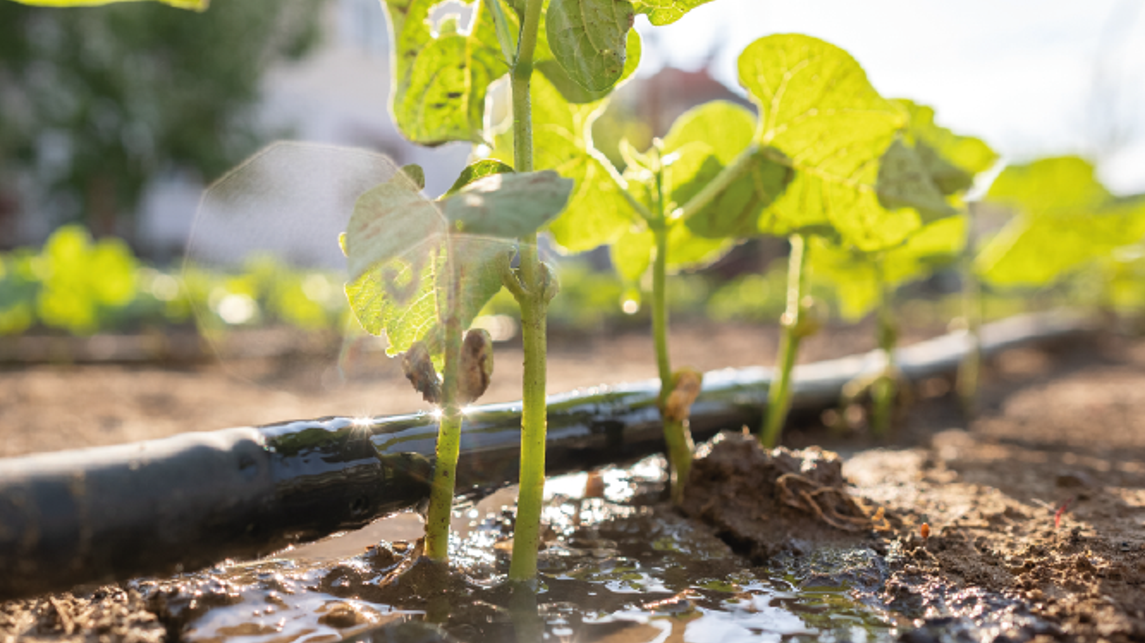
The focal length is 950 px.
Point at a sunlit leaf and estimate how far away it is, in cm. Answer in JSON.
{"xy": [422, 48], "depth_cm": 19.7}
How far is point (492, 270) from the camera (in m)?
0.169
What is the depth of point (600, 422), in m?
0.252
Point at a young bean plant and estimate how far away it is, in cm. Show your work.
Pixel: (753, 186)
Edge pixels: (633, 279), (877, 93)
Apparent size = sqrt((877 - 633)^2 + (279 - 93)^2) = 307 px
Real size ≈ 7.3 cm
Distance from the camera = focal length * real size / apparent size = 950 * 7.3 / 307 = 22.6 cm
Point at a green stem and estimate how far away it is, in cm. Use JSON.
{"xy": [530, 293], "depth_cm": 17.1}
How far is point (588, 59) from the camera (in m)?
0.178
